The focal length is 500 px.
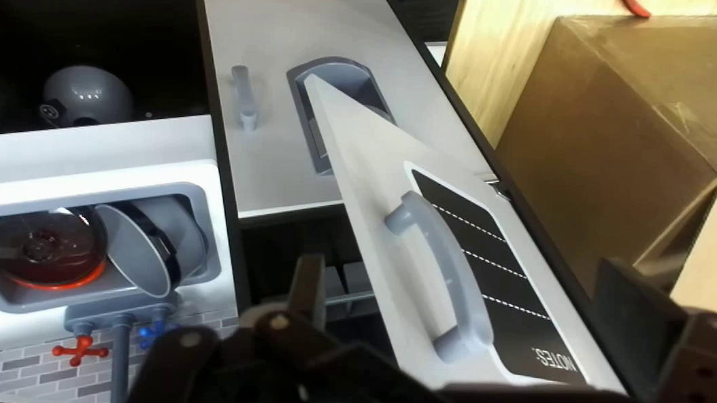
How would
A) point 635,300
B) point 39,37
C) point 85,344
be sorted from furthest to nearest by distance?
point 39,37 > point 85,344 > point 635,300

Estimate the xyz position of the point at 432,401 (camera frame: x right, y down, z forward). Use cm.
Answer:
(1.2, 3.4, 8.2)

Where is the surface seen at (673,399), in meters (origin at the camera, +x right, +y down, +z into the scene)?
(0.053, 0.033, 0.082)

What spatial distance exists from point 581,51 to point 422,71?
0.680ft

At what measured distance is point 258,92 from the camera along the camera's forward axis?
608 millimetres

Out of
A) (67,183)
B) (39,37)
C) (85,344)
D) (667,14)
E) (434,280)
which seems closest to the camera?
(434,280)

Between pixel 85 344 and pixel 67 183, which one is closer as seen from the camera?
pixel 67 183

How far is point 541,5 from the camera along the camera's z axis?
67.5cm

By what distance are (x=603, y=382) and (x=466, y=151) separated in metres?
0.288

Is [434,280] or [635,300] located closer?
[635,300]

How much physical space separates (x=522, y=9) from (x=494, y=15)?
4.1cm

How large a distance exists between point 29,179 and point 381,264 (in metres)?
0.402

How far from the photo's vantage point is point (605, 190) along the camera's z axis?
2.054ft

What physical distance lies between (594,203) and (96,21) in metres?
0.806

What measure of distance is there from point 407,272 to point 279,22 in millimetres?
563

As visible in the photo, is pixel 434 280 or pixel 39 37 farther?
pixel 39 37

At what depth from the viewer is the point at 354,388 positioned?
0.282ft

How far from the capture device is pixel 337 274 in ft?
1.773

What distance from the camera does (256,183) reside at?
50.4 centimetres

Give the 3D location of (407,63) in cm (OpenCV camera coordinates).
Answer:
(6.7, -18.8, 68.4)

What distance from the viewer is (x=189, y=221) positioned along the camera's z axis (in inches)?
21.96

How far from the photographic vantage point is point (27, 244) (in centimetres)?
53.9

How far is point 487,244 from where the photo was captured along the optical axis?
38.8 cm
